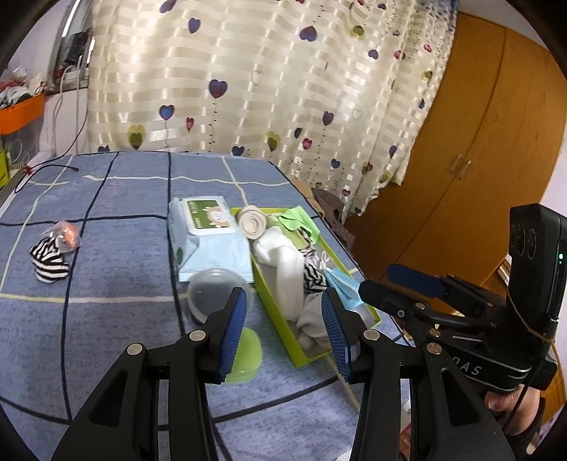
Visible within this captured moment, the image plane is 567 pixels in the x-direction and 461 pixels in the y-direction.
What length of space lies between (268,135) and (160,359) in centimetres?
79.4

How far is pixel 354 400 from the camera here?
211 mm

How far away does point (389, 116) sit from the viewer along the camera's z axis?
2.548ft

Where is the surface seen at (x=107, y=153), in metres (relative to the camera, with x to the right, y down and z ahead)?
(-0.485, -0.234, 0.427)

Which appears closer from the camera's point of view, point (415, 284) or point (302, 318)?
point (415, 284)

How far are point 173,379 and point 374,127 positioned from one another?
39.66 inches

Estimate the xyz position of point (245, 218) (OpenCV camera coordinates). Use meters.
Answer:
(-0.055, -0.029, 0.329)

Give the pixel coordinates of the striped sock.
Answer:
(48,264)

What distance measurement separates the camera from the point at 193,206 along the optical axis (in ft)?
0.966

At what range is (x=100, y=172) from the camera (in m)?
0.365

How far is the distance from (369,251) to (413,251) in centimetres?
26.2

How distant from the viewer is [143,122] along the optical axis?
0.458m

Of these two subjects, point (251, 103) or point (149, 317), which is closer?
point (149, 317)

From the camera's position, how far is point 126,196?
0.347 meters

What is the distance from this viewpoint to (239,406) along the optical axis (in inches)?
6.92

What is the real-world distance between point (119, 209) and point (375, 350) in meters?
0.424

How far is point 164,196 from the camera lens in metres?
0.391

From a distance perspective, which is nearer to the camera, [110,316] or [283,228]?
[110,316]
